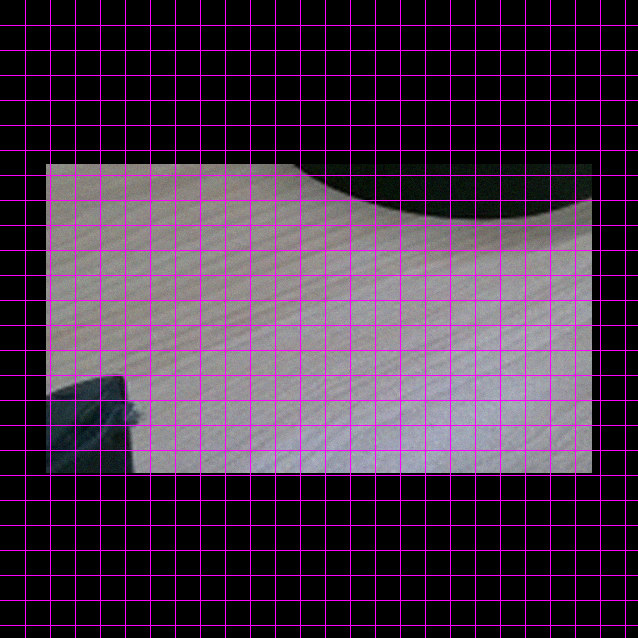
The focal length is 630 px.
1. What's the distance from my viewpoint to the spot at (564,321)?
Around 7.4 inches.
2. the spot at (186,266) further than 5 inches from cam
Yes.
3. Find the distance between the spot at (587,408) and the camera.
Around 6.5 inches.
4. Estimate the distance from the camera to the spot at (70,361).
Around 6.6 inches.
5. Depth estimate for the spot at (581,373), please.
Around 6.9 inches.
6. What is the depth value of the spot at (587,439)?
Around 6.2 inches.
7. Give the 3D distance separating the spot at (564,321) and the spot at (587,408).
Around 1.3 inches.
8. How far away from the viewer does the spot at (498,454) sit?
Around 6.1 inches.
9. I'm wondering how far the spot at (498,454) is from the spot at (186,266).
Around 4.2 inches.
